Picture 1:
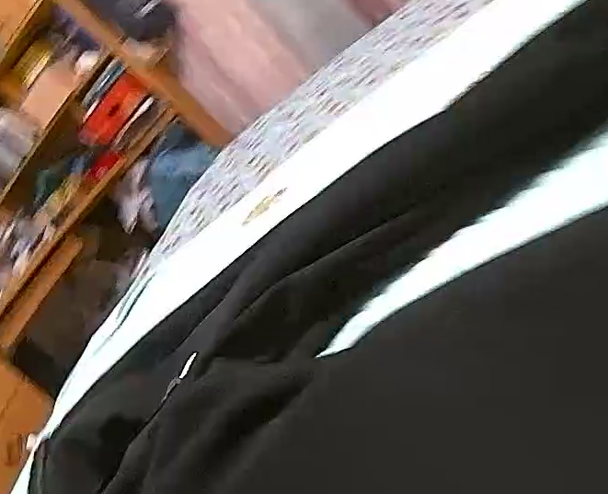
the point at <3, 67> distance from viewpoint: 2.41 m.
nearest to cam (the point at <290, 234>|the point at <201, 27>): The point at <290, 234>.
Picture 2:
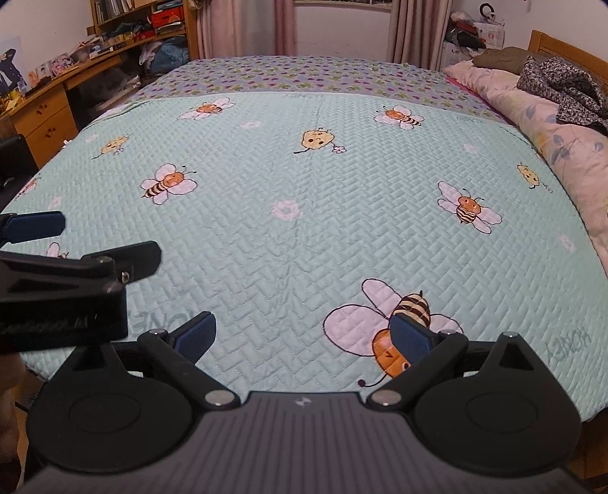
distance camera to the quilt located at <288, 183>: 0.51 m.
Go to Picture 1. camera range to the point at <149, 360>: 0.56 m.
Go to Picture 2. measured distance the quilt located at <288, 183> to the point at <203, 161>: 0.21 m.
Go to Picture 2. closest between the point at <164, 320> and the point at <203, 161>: The point at <164, 320>.
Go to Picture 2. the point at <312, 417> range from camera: 0.05 m.
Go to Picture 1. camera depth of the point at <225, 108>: 2.52 m.
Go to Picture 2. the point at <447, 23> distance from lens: 1.57 m.
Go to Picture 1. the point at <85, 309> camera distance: 2.38 m.
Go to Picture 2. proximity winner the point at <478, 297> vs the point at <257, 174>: The point at <478, 297>.
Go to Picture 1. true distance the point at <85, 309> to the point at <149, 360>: 1.94 m.
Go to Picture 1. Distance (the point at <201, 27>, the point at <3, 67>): 0.78 m.
